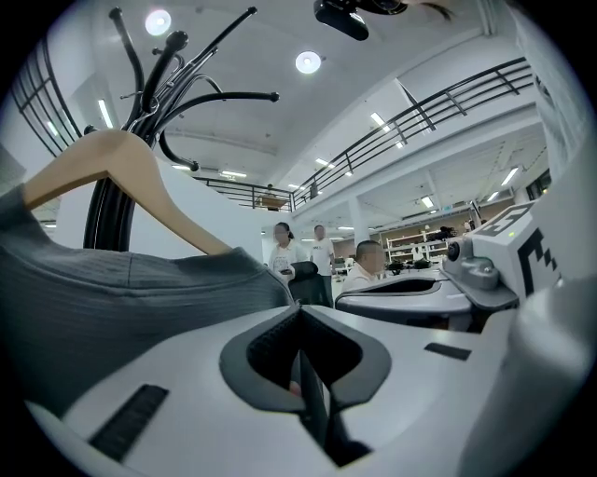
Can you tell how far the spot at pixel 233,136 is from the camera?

4.48 m

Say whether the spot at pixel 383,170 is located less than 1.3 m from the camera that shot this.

No

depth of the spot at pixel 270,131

4.54 m

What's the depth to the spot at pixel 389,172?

2.77 m

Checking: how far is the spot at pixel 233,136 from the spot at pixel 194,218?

4.47 m

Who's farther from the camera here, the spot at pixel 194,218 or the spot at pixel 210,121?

The spot at pixel 210,121

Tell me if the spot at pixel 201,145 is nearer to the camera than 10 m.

Yes

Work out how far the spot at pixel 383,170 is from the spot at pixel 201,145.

6.37 m

